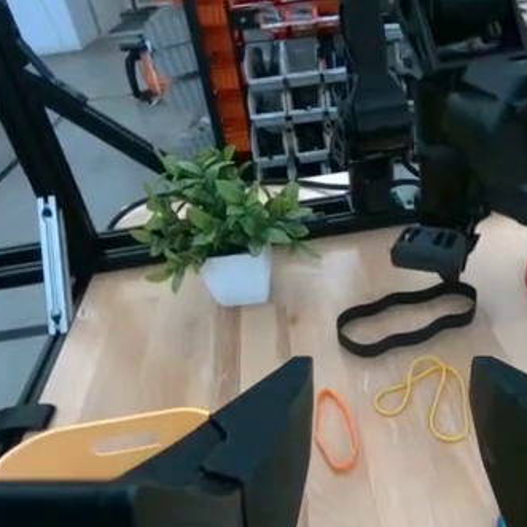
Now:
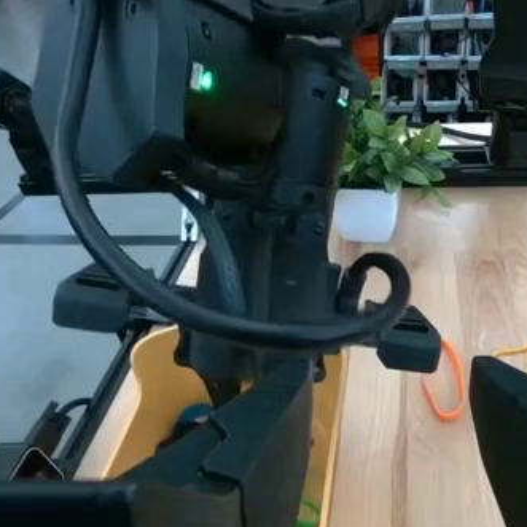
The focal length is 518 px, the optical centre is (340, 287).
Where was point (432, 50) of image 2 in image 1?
[295, 105]
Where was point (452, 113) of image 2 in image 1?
[324, 161]
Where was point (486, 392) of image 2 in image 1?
on the gripper
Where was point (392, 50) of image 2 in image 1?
[257, 109]
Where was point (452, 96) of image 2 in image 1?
[322, 145]
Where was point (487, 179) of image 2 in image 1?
[352, 226]
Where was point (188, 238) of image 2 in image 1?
[57, 330]
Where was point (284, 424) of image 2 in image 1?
on the gripper
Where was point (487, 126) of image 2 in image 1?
[345, 176]
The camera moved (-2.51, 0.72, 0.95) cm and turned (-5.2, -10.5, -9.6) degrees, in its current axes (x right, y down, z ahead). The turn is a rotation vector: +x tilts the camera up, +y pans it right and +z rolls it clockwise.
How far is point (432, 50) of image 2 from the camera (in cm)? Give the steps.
Match in image 1: (295, 105)
Lens distortion: small
With the camera's turn undone = (295, 105) rotated by (5.2, 10.5, 9.6) degrees = (426, 52)
Parallax in x = 426 − 432 = -6 px, too small to triangulate
Depth by eye ≈ 198.3 cm
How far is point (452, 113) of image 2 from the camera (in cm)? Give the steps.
Match in image 1: (324, 161)
Lens distortion: small
With the camera's turn undone = (324, 161) rotated by (5.2, 10.5, 9.6) degrees = (446, 115)
Parallax in x = 446 − 452 = -6 px, too small to triangulate
Depth by eye ≈ 208.2 cm
